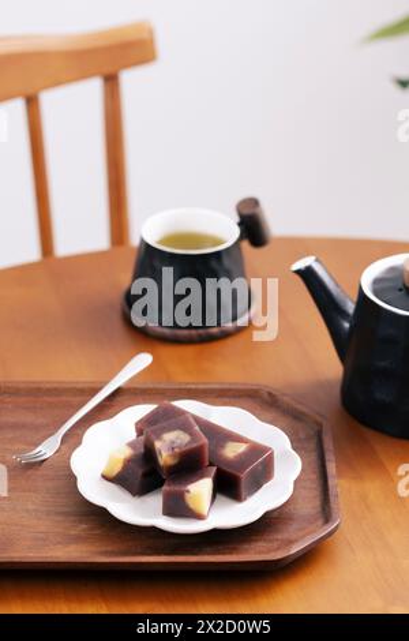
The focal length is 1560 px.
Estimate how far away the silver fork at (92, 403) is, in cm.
106.1
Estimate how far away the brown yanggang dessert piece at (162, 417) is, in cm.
97.7
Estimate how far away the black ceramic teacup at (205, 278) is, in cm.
115.5
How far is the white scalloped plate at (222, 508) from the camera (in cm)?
96.7
